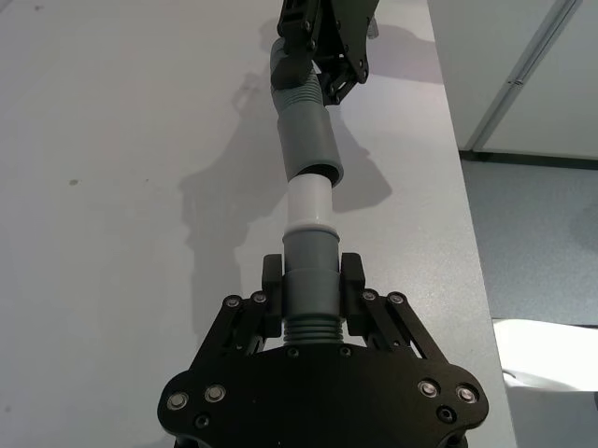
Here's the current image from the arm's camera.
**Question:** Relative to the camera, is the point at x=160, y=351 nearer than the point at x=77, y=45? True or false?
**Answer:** true

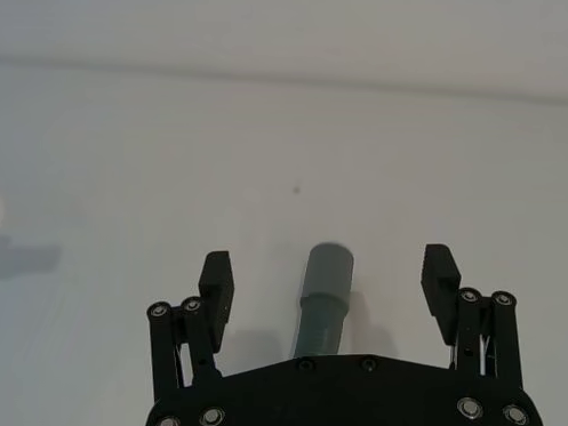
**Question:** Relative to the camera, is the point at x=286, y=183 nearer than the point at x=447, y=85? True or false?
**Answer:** true

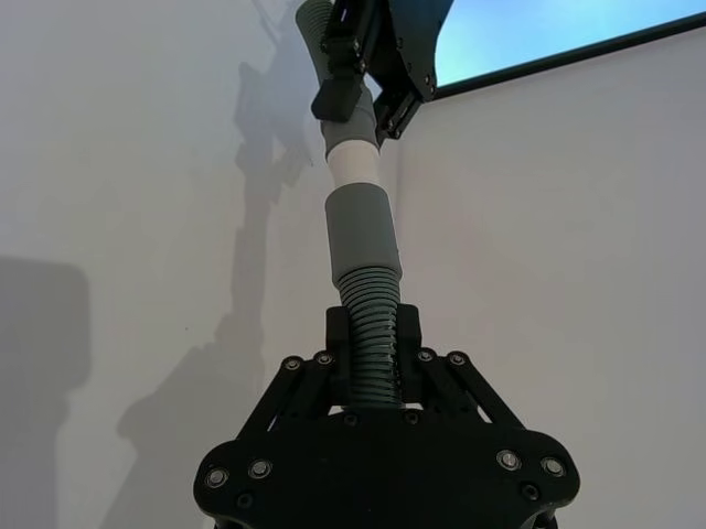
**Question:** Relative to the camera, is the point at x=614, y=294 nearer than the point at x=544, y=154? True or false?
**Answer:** true

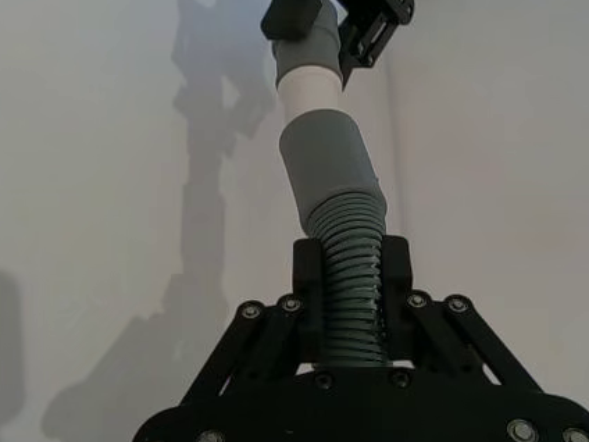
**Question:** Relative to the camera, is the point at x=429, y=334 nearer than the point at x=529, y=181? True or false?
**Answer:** true

